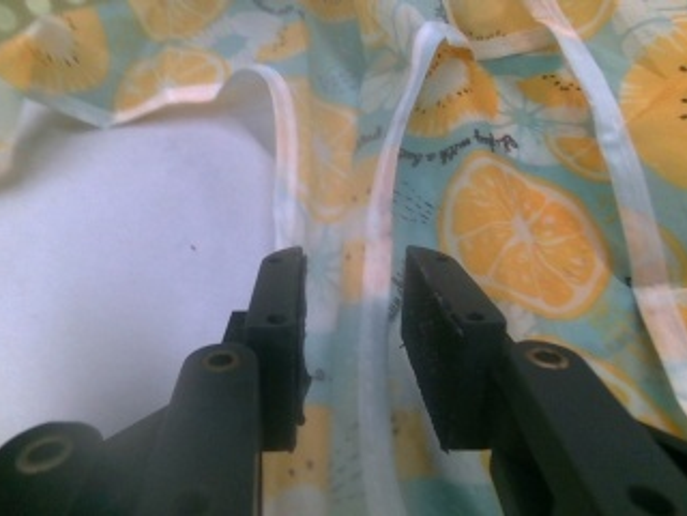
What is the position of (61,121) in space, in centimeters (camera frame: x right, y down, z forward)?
(-10.9, -5.3, 17.2)

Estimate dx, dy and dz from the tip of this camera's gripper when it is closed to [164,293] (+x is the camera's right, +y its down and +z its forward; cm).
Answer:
(-5.5, 0.4, 2.3)

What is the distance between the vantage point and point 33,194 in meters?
0.157

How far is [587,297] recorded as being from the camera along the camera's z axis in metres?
0.108

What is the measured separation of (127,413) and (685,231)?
155 millimetres

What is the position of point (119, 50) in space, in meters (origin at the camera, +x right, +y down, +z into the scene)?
(-0.083, -0.077, 0.167)

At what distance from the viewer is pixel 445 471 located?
0.089 metres

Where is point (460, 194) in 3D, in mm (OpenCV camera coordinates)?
(32, -18, 132)

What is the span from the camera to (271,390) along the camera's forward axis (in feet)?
0.249

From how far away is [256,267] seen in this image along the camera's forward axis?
131 millimetres

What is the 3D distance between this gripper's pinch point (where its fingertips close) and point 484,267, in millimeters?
33

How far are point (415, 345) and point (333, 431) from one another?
0.024 meters

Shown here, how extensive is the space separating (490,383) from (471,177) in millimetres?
75

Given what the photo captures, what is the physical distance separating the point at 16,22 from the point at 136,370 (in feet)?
0.516

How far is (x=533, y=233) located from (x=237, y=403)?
0.091 metres

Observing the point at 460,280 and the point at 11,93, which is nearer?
the point at 460,280

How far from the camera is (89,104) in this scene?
0.167 metres

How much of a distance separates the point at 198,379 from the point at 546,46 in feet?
0.540

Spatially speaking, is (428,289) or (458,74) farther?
(458,74)

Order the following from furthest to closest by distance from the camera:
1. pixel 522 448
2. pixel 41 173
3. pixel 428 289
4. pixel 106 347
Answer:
1. pixel 41 173
2. pixel 106 347
3. pixel 428 289
4. pixel 522 448

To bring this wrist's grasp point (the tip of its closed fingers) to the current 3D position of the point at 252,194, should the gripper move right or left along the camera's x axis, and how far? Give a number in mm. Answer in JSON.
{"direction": "left", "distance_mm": 31}

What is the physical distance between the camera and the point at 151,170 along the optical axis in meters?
0.160

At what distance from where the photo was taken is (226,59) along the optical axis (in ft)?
0.573

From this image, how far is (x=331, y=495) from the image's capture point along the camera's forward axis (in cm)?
8.8

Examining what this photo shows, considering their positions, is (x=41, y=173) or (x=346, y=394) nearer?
(x=346, y=394)

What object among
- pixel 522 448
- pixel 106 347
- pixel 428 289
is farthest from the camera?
pixel 106 347

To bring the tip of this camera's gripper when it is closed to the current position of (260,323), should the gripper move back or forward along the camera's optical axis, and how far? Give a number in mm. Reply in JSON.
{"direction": "back", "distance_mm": 39}
